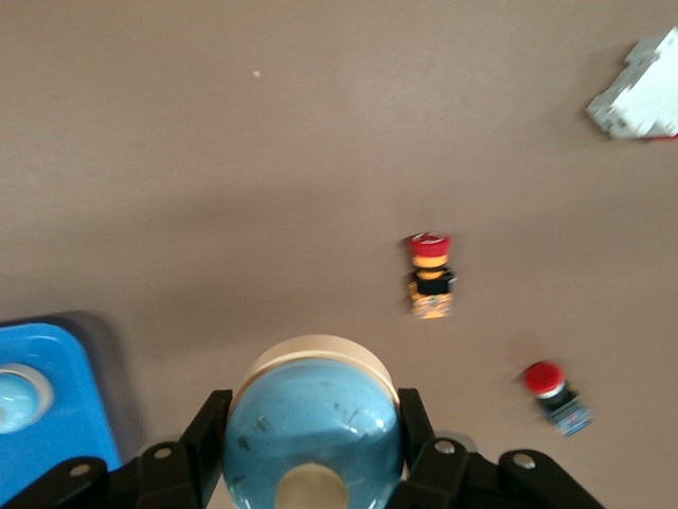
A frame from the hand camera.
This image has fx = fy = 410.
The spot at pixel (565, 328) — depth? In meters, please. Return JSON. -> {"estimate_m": 0.434}
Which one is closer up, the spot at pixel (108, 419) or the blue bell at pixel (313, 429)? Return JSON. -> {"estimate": "blue bell at pixel (313, 429)"}
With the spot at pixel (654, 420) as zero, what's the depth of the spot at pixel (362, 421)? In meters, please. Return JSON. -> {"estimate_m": -0.350}
